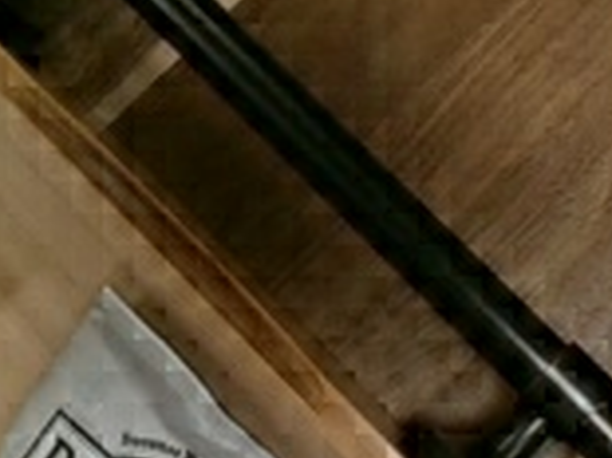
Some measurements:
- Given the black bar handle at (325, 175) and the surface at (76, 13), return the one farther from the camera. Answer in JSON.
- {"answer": "surface at (76, 13)"}
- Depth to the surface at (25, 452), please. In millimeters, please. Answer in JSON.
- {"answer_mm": 415}
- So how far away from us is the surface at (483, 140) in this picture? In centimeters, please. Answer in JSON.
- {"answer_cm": 44.7}
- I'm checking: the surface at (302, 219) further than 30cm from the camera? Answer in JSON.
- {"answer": true}
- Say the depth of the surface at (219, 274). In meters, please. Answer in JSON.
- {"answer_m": 0.367}
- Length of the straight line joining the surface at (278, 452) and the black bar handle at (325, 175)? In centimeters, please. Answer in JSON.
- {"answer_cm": 10.5}
